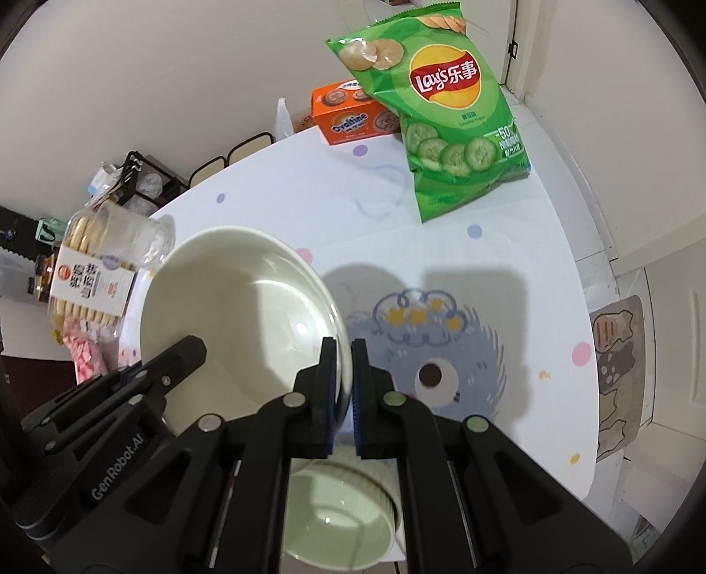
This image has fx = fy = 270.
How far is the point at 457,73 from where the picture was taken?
About 160 mm
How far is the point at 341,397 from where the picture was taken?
About 90 mm
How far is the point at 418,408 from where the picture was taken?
About 72 mm
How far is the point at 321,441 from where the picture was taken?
About 64 mm
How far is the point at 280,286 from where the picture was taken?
About 153 mm
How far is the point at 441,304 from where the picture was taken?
About 228 mm
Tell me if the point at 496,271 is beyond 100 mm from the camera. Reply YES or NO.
YES
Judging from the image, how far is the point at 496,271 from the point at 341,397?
About 197 mm
